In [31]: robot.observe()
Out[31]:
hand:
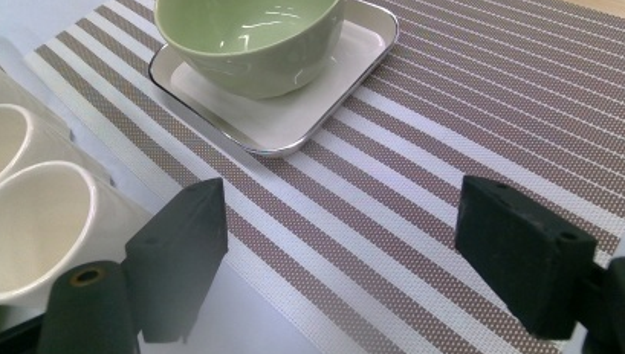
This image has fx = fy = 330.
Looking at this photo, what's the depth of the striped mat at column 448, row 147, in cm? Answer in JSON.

{"value_cm": 20.5}

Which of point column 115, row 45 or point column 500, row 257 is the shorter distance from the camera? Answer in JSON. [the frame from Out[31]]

{"value": "point column 500, row 257"}

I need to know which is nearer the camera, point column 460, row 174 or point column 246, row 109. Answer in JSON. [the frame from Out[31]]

{"value": "point column 460, row 174"}

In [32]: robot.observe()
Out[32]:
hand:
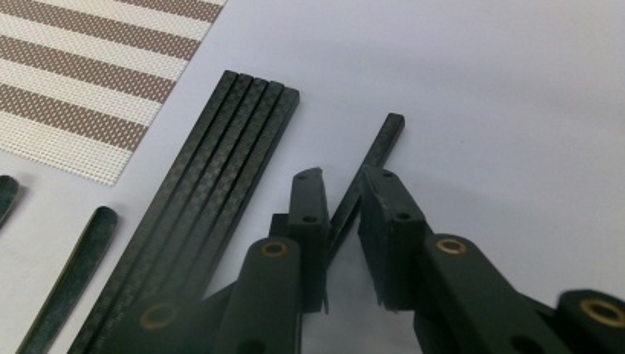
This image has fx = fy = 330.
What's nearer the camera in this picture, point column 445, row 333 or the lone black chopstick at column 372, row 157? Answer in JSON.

{"value": "point column 445, row 333"}

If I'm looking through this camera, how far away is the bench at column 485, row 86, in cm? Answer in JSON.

{"value_cm": 13.2}

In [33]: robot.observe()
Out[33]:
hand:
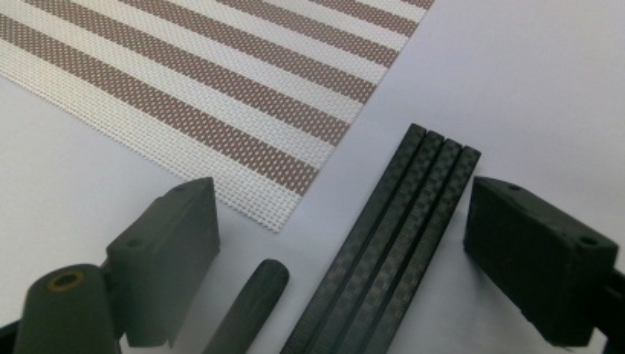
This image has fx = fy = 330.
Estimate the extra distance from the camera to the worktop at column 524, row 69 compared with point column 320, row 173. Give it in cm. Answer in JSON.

{"value_cm": 2.4}

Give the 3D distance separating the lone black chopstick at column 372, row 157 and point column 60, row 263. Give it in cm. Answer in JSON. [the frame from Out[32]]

{"value_cm": 11.0}

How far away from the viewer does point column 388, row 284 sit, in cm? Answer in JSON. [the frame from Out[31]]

{"value_cm": 17.3}

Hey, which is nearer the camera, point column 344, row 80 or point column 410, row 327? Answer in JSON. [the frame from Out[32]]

{"value": "point column 410, row 327"}

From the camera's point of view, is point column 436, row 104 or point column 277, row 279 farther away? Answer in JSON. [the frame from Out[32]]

{"value": "point column 436, row 104"}

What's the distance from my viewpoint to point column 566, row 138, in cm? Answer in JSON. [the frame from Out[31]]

{"value_cm": 19.8}

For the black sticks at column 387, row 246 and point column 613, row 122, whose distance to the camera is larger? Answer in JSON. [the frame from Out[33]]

{"value": "point column 613, row 122"}

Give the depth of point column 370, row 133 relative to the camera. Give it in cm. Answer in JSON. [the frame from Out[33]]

{"value_cm": 12.1}

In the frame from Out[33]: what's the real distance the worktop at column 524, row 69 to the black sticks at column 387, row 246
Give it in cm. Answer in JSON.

{"value_cm": 10.2}

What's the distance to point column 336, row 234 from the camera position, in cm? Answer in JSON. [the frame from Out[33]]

{"value_cm": 10.3}

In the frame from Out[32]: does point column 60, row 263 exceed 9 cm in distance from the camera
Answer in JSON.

{"value": true}

